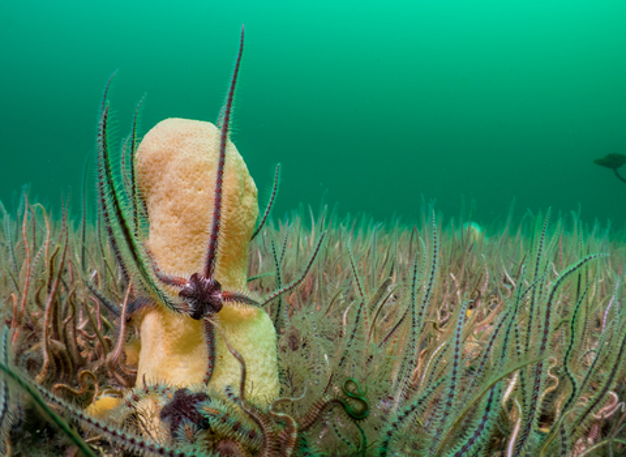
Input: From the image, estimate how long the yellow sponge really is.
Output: Along its longest axis, the yellow sponge measures 11.0 cm.
